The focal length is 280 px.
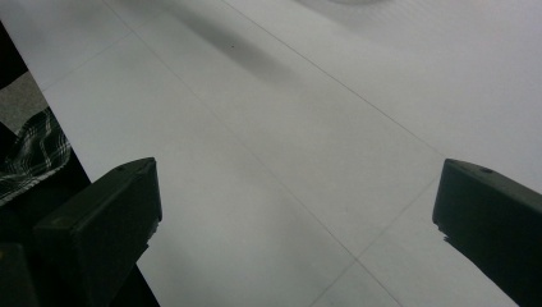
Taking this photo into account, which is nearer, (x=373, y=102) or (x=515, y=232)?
(x=515, y=232)

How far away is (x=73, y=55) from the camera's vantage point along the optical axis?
0.951 feet

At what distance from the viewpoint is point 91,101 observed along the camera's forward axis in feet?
0.845

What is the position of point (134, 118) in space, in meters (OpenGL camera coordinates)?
(-0.118, 0.030, -0.241)

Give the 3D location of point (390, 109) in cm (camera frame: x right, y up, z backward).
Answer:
(9.1, 3.3, -21.0)

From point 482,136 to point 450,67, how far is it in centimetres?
6.4

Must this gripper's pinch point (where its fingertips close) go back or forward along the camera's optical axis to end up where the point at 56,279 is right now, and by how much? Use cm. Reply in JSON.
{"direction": "back", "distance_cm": 5.7}

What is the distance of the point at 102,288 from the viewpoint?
6.2 centimetres

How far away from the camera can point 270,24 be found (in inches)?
10.60

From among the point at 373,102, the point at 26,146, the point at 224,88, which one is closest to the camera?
the point at 373,102

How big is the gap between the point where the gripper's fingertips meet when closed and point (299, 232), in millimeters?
82

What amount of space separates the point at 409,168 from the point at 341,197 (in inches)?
2.00

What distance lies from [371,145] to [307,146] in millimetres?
46

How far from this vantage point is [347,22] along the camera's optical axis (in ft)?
0.841

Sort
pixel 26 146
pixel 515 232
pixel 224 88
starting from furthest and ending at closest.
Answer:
pixel 26 146, pixel 224 88, pixel 515 232

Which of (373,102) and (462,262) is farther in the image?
(373,102)

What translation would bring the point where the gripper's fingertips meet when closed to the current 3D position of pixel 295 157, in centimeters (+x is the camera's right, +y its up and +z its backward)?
(1.0, 0.3, -9.2)

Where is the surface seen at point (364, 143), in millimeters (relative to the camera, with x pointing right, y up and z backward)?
(68, 7, -201)

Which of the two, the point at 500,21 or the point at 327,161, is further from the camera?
the point at 500,21

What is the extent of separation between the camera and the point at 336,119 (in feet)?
0.698

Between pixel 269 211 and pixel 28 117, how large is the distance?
1.465m

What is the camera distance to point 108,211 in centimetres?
6.4

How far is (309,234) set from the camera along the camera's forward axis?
0.179 metres

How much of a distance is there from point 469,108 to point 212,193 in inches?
7.76

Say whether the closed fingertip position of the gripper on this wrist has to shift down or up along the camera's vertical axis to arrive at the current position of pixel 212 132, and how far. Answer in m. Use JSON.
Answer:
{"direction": "up", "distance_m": 0.023}

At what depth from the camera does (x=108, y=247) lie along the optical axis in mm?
64

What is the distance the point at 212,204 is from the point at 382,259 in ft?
0.381
